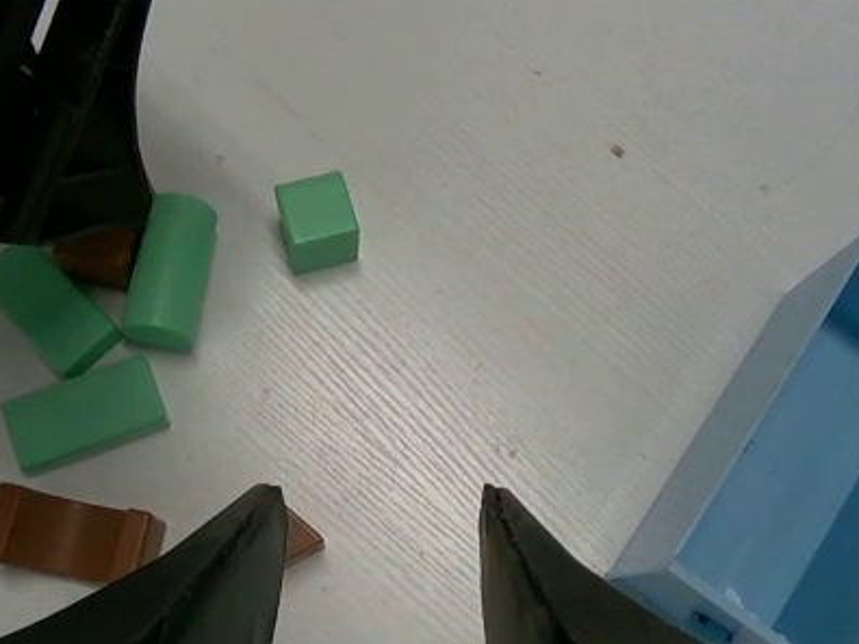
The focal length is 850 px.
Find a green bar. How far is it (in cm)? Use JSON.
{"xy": [168, 291], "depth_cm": 34.5}
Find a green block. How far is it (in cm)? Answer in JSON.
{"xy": [66, 326], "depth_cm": 34.9}
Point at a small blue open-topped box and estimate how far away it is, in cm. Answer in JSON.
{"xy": [779, 536], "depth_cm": 36.8}
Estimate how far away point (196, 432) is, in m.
0.359
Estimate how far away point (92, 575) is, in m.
0.325
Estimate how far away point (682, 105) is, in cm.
41.7
